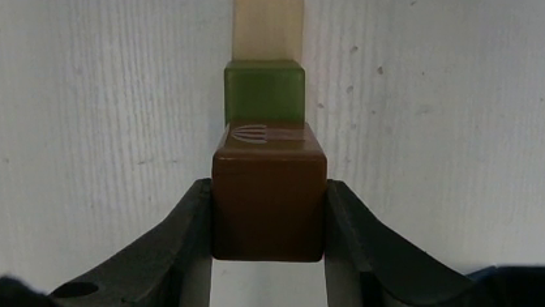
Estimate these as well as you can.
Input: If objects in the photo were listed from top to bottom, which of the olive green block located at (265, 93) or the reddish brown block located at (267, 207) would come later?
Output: The reddish brown block.
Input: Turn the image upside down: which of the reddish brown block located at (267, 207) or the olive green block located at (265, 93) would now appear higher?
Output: The reddish brown block.
